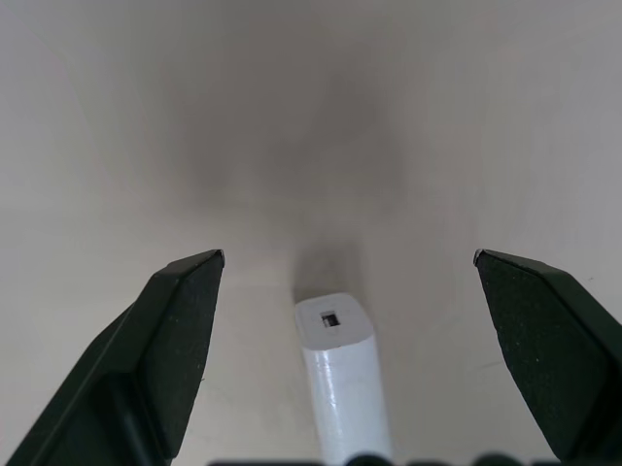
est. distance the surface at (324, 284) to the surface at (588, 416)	9.2 cm
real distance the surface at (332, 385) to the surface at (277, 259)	4.8 cm
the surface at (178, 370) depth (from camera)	7.1 cm
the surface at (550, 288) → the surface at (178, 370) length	7.2 cm
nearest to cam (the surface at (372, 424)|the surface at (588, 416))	the surface at (588, 416)
